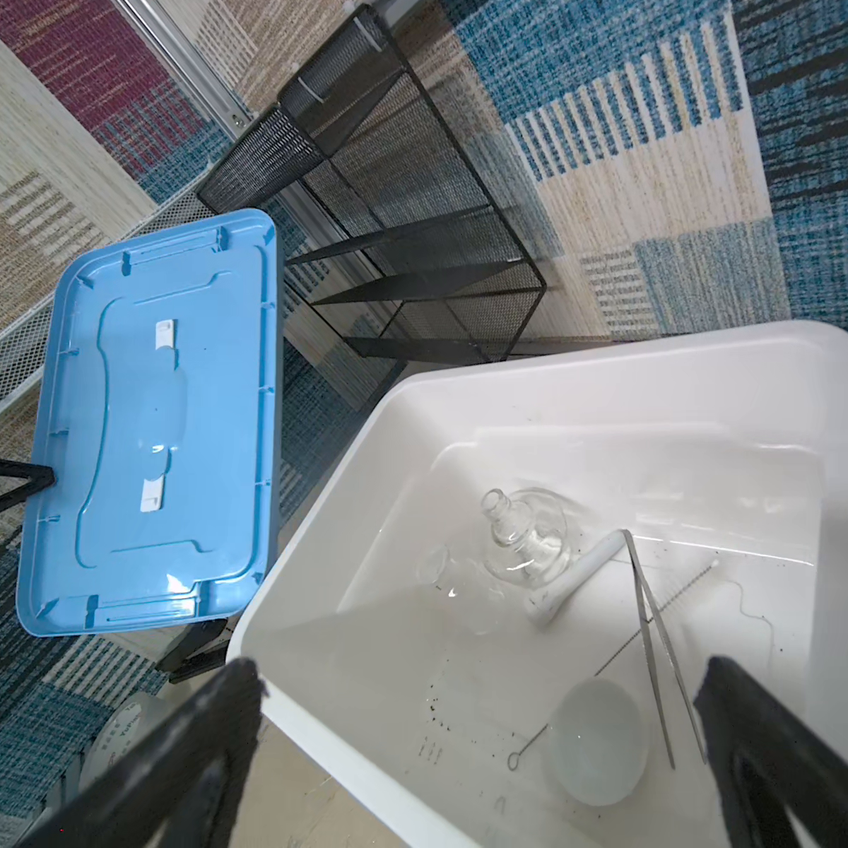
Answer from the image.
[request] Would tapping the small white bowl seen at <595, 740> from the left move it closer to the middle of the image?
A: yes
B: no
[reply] B
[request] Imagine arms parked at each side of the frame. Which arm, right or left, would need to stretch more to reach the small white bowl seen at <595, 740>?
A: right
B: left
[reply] B
